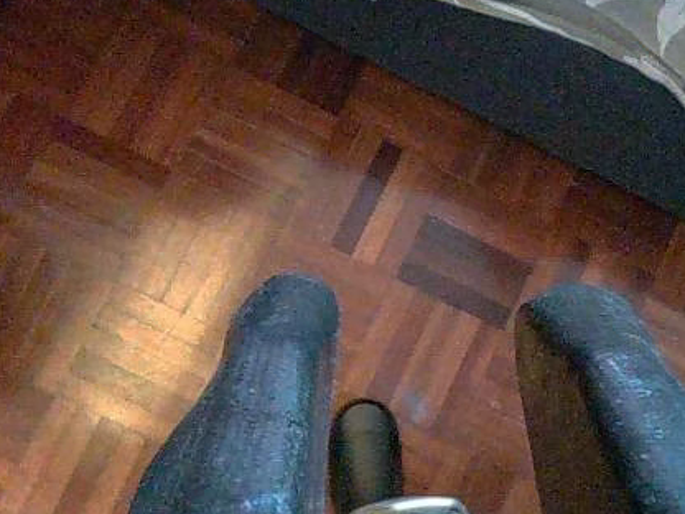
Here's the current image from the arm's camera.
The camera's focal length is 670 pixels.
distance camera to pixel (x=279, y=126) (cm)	71.6
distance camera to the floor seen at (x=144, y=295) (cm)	69.6
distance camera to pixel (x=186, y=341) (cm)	69.0
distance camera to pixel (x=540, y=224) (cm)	71.3
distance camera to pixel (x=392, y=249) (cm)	70.7
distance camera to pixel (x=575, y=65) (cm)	48.4
